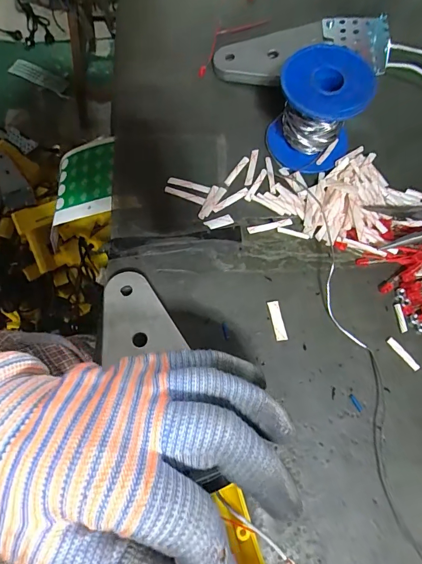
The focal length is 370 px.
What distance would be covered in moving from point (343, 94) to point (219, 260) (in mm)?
139

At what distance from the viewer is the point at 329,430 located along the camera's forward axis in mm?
234

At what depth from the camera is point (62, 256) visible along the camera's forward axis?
0.911m

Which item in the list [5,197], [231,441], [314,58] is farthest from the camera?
[5,197]

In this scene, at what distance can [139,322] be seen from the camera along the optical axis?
240mm

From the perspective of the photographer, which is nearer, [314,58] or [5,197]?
[314,58]

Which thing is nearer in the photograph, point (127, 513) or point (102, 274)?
point (127, 513)

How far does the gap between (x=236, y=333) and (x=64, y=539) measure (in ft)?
0.496

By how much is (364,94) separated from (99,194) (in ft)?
0.672

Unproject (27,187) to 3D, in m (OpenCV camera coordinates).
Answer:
(-0.423, -0.217, 0.865)

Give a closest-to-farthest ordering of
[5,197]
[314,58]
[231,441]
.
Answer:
[231,441] → [314,58] → [5,197]

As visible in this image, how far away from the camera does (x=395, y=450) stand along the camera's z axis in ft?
0.758

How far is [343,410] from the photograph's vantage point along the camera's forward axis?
0.238 metres

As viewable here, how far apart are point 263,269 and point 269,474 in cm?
14.9

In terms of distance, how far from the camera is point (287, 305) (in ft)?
0.854

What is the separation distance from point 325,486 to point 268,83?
30.9 centimetres

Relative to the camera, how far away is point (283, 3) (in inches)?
14.59

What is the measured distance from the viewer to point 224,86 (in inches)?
13.14

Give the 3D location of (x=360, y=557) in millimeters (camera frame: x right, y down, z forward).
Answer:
(85, 157, 213)

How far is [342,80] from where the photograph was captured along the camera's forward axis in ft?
0.836

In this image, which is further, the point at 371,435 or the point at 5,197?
the point at 5,197

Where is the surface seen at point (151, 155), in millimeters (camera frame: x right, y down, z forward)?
(-48, -102, 303)
